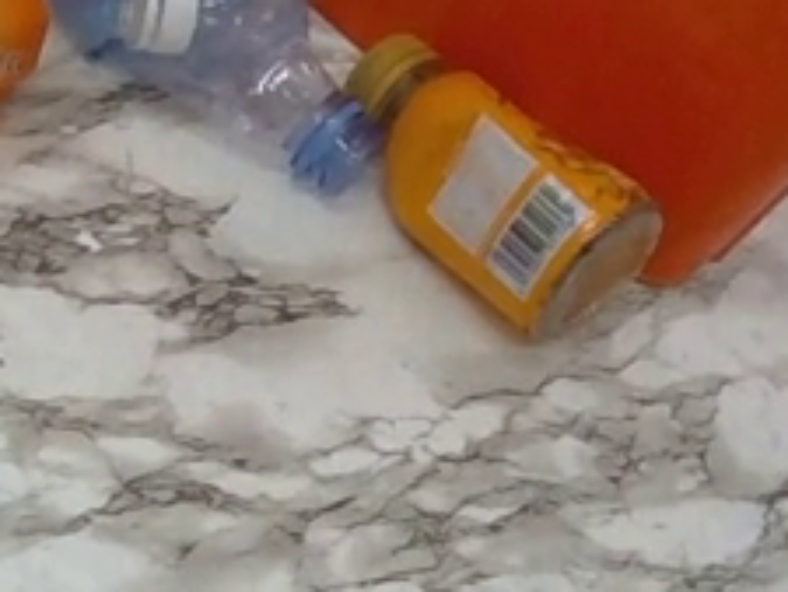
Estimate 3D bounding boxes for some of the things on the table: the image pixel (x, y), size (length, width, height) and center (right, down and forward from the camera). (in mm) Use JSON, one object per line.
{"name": "orange bottle", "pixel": [530, 222], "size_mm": [121, 46, 66], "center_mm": [25, -37, 482]}

